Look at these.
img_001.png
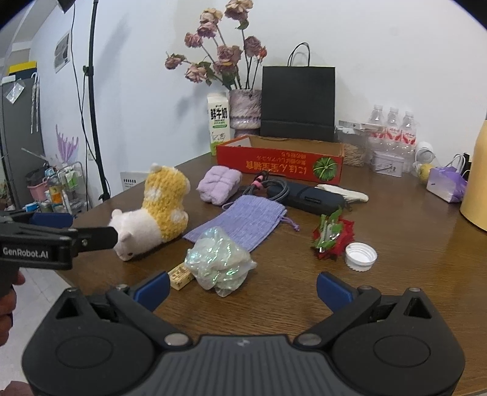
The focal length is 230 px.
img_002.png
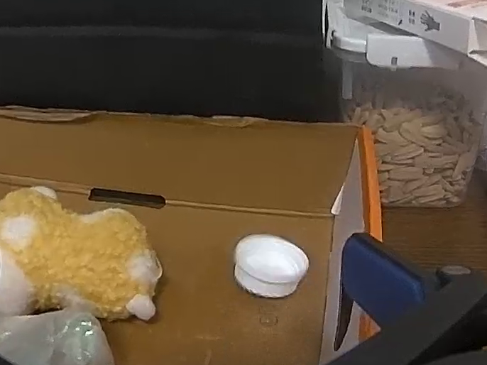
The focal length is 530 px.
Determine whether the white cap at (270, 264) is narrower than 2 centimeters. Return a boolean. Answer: False
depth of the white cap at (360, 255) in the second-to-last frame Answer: The camera is 24.2 centimeters from the white cap at (360, 255) in the second-to-last frame.
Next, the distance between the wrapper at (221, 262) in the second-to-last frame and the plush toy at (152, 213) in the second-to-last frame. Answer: Around 13.1 centimeters.
